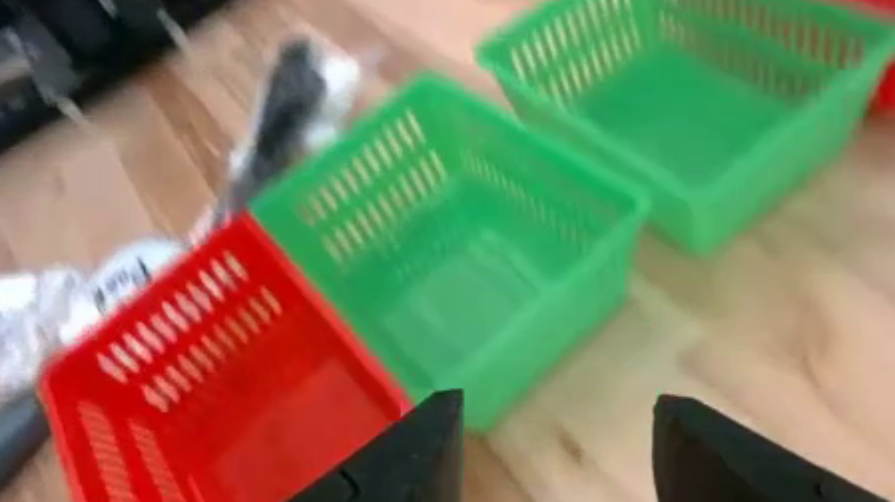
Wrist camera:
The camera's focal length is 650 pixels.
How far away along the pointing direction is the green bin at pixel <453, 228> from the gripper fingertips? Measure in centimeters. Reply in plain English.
Along the tool axis, the green bin at pixel <453, 228> sits beyond the tool tip by 22.6 centimeters.
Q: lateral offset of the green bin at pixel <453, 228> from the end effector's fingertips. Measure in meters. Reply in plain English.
Lining my fingers up with the green bin at pixel <453, 228> takes a sideways move of 0.034 meters to the left.
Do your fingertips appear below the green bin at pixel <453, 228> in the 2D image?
Yes.
